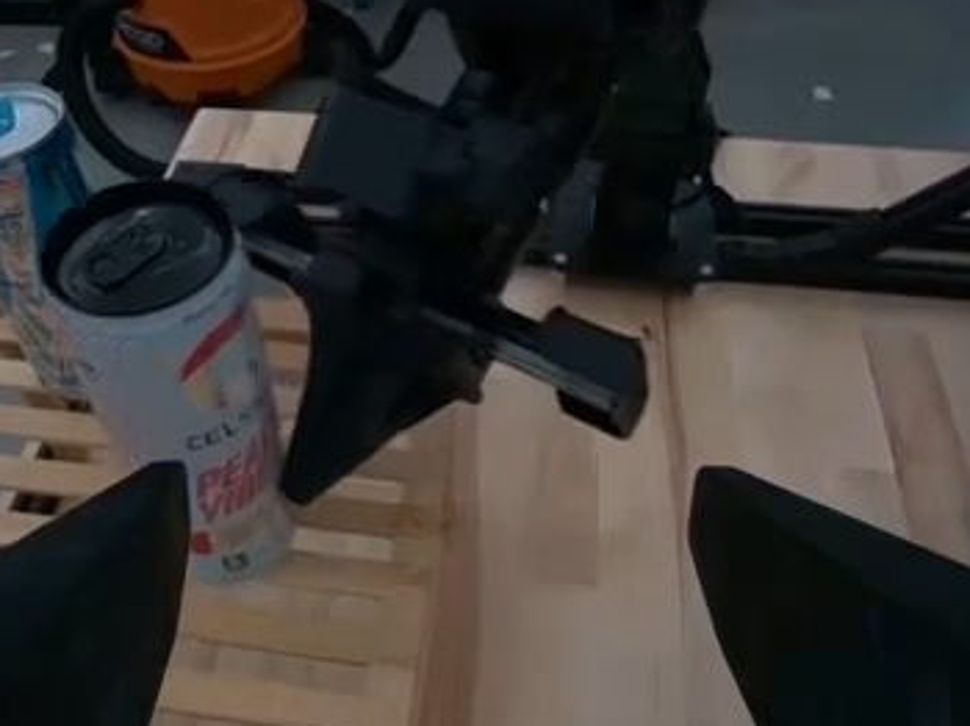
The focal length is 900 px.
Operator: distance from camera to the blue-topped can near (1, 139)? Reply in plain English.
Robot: The blue-topped can near (1, 139) sits about 32.2 cm away.
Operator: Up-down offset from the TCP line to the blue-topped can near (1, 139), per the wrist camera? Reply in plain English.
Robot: Go 2.1 cm up.
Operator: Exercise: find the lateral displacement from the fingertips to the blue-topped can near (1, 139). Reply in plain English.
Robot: 14.8 cm to the left to line up with the blue-topped can near (1, 139).
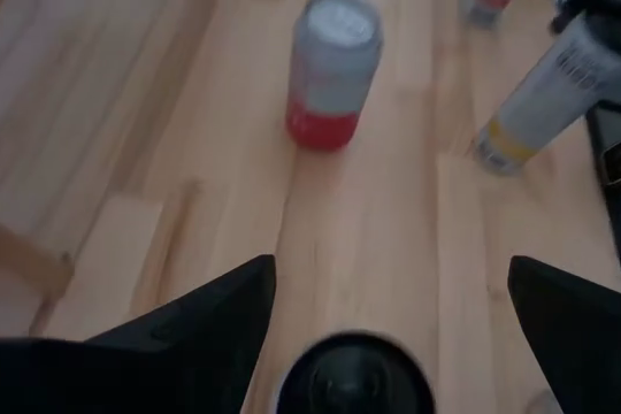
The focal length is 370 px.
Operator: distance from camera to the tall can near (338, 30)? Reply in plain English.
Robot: The tall can near (338, 30) sits about 24.5 cm away.
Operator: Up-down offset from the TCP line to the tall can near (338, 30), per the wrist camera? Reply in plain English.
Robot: Go 8.4 cm up.
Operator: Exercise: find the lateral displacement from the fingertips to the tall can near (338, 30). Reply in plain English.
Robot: 2.7 cm to the left to line up with the tall can near (338, 30).
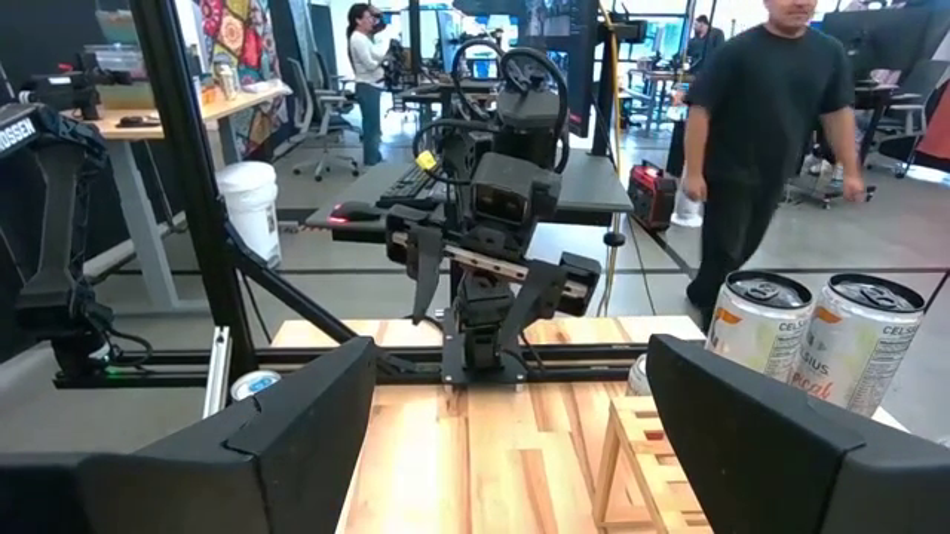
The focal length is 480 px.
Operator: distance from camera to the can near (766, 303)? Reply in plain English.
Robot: The can near (766, 303) sits about 32.8 cm away.
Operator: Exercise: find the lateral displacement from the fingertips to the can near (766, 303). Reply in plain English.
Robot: 19.5 cm to the right to line up with the can near (766, 303).
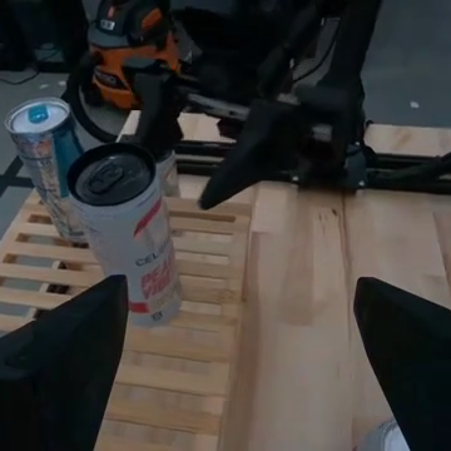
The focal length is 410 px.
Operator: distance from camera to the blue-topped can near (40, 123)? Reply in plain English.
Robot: The blue-topped can near (40, 123) sits about 32.1 cm away.
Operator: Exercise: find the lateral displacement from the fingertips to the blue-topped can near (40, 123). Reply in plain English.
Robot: 14.9 cm to the left to line up with the blue-topped can near (40, 123).
